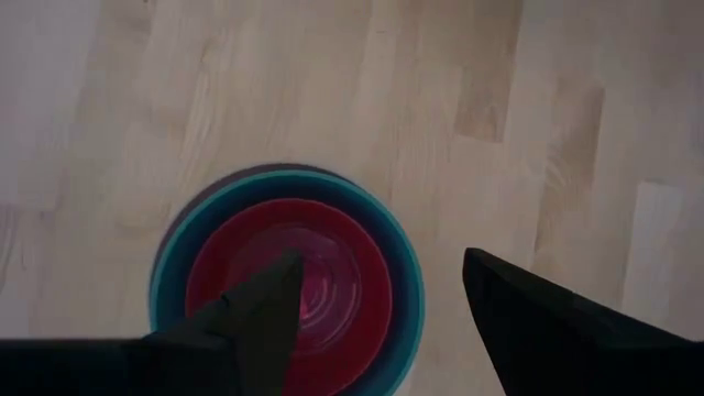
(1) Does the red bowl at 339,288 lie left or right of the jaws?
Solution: left
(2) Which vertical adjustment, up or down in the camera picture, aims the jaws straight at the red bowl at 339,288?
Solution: down
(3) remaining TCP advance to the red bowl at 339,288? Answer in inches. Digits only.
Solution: 4.5
